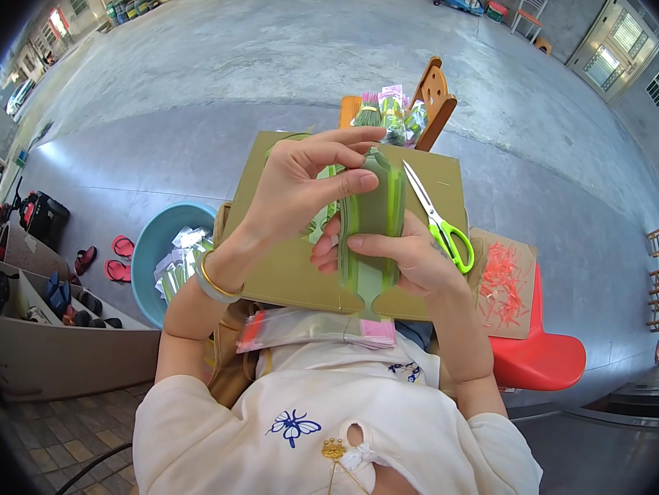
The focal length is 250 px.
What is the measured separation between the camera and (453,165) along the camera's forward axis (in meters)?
0.48

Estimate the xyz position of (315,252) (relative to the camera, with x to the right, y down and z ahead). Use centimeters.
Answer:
(-1.2, 0.4, 21.8)

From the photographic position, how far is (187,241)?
0.65 m

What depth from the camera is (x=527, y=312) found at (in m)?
0.56

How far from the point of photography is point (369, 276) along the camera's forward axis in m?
0.23

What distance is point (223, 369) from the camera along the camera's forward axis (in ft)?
1.14

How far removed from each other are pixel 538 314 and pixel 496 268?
23.0cm

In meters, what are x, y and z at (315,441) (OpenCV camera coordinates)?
(-0.014, 0.167, 0.172)

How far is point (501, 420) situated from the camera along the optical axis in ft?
0.56

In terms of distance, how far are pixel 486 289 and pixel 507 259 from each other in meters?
0.12

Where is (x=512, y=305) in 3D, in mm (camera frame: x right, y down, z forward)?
(522, 166, 570)

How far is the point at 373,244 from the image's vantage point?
0.21 meters

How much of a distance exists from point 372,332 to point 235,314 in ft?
0.87

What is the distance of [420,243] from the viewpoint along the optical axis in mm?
202

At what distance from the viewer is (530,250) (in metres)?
0.60

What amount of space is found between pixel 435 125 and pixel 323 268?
60.4 centimetres

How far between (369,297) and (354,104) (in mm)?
820

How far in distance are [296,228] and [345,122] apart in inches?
29.19
